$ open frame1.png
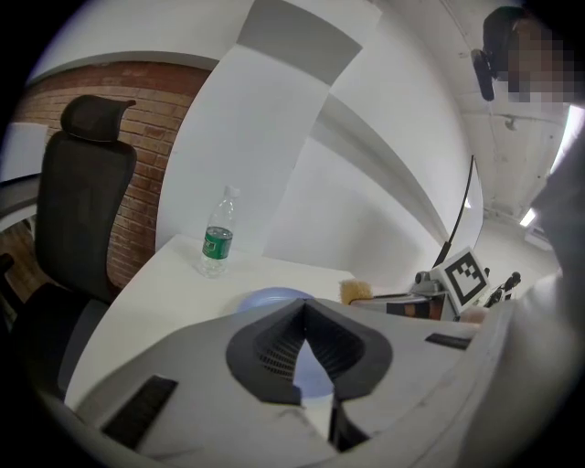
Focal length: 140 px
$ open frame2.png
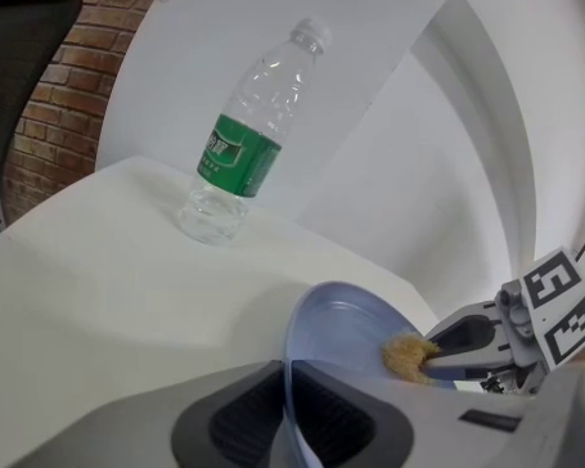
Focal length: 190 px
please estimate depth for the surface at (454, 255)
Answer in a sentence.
The camera sees the surface at (454, 255) at a depth of 857 mm.
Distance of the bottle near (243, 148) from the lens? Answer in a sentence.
The distance from the camera to the bottle near (243, 148) is 155 mm.
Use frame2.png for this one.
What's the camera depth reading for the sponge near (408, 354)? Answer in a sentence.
The distance from the camera to the sponge near (408, 354) comes out to 174 mm.
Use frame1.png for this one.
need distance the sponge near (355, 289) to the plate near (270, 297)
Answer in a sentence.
In the real scene, the sponge near (355, 289) and the plate near (270, 297) are separated by 216 mm, point to point.
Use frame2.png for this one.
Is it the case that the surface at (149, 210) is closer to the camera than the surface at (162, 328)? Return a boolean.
False
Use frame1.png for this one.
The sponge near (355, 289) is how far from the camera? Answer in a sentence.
The sponge near (355, 289) lies at roughly 185 mm from the camera.
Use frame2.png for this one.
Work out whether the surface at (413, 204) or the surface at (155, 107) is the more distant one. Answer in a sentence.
Between the surface at (413, 204) and the surface at (155, 107), the more distant from the lens is the surface at (413, 204).
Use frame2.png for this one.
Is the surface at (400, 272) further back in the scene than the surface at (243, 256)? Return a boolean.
True
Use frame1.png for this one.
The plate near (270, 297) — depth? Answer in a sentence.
The plate near (270, 297) sits 315 mm from the camera.
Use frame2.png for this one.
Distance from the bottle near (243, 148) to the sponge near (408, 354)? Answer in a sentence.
The bottle near (243, 148) lies at a distance from the sponge near (408, 354) of about 265 mm.
